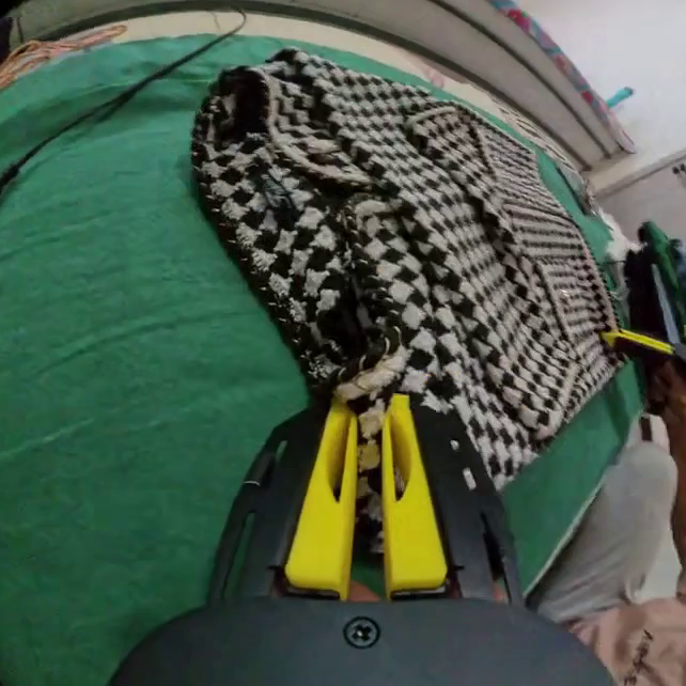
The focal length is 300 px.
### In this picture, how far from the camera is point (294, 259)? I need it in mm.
I'd say 141 millimetres.

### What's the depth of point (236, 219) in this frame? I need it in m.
Around 0.138 metres.

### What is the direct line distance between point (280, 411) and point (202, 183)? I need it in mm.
125 millimetres or so.

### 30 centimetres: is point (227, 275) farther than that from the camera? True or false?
False.

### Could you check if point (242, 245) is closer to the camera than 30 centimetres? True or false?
True.

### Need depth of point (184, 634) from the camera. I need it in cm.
3.5 centimetres, roughly.

